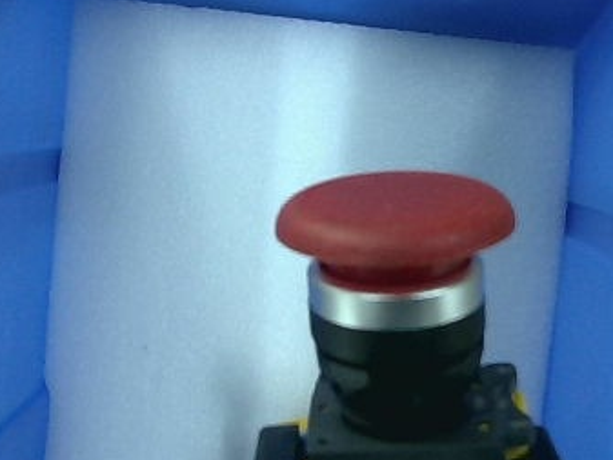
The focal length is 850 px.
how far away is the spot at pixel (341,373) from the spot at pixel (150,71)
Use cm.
17.3 cm
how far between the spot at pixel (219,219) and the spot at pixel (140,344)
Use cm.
5.2 cm
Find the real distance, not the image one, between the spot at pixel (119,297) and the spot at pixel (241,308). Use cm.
4.2 cm
